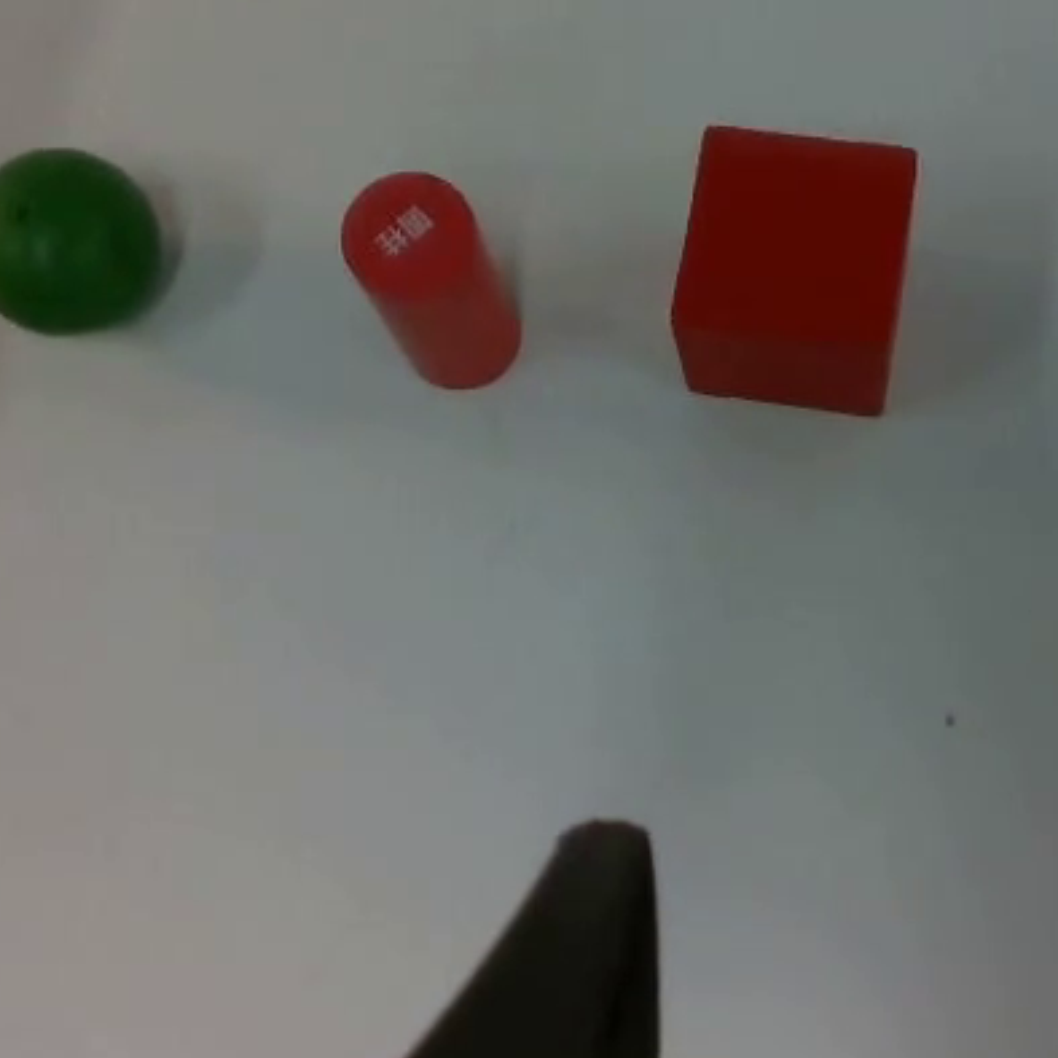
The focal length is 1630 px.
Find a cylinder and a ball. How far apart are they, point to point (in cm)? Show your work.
Cylinder: pixel (428, 280), depth ≈ 34.6 cm
Ball: pixel (60, 243), depth ≈ 37.9 cm
Offset in the image plane ≈ 9.1 cm
Depth offset = 37.9 - 34.6 = 3.3 cm
Straight-line distance = sqrt(offset in the image plane^2 + depth offset^2) = sqrt(9.1^2 + 3.3^2) = 9.7 cm
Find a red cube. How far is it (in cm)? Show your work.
Pixel: (798, 269)
Edges: (773, 401), (809, 135)
Size in the image = sqrt((809 - 773)^2 + (401 - 135)^2) = 268 px
Real size ≈ 6.3 cm
Depth = focal length * real size / size in the image = 1630 * 6.3 / 268 = 38.3 cm
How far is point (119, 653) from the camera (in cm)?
38.7
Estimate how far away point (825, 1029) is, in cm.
35.1
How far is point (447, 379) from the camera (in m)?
0.39
